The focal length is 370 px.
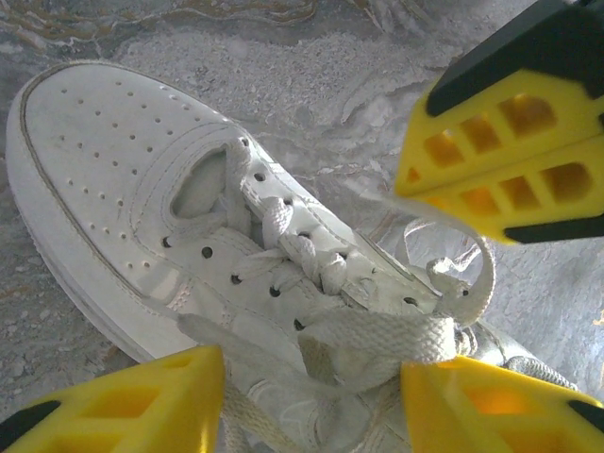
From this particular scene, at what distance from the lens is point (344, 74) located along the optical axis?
23.3cm

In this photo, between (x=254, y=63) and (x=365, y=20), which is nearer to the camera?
(x=254, y=63)

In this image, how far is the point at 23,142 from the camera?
13.0 centimetres

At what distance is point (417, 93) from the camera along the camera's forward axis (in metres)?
0.246

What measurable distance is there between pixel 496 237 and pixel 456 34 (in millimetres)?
223

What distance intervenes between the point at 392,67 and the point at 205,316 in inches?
8.01

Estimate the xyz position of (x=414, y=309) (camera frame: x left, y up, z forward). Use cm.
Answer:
(-3.0, -2.3, 10.2)

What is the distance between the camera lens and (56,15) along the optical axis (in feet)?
0.623

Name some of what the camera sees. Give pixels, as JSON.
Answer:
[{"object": "laces", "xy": [377, 340]}]

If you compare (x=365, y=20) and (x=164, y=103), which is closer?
(x=164, y=103)

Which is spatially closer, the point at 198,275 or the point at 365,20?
the point at 198,275

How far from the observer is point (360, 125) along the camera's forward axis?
22.8 cm

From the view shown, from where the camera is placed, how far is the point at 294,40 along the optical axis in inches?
8.99

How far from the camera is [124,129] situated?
5.08 inches

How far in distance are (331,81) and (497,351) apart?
0.594ft

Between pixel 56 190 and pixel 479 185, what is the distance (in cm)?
14.0

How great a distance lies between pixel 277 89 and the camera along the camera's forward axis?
217mm

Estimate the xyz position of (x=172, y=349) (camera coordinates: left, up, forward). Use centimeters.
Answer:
(4.9, -4.5, 13.4)
